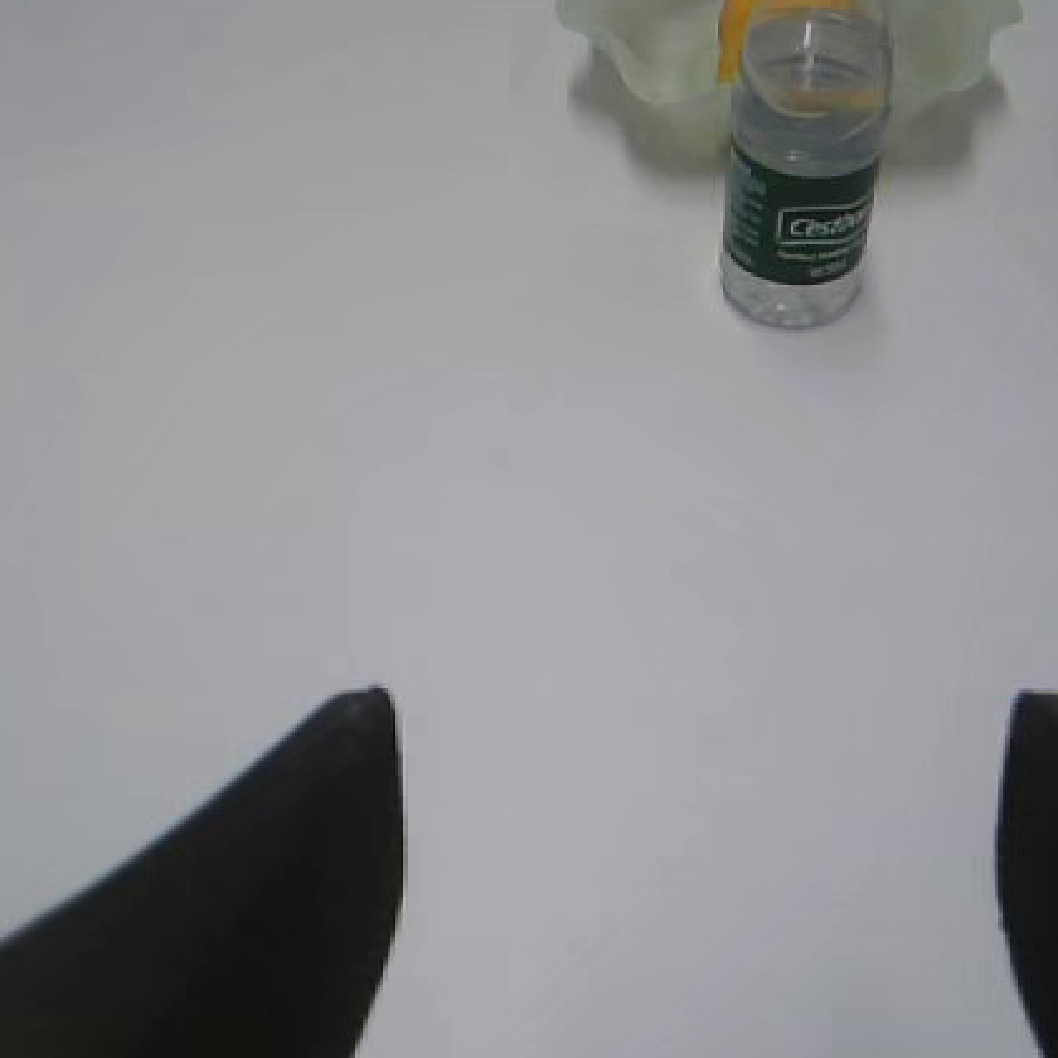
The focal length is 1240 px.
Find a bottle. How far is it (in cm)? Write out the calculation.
Position in the image: (817, 59)
Edges: (735, 98), (885, 113)
Span in the image = sqrt((885 - 735)^2 + (113 - 98)^2) = 151 px
Actual span: about 5.4 cm
Depth = focal length * actual span / span in the image = 1240 * 5.4 / 151 = 44.3 cm
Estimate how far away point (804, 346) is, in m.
0.498
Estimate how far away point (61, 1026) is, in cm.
6.7
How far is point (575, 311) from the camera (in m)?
0.505
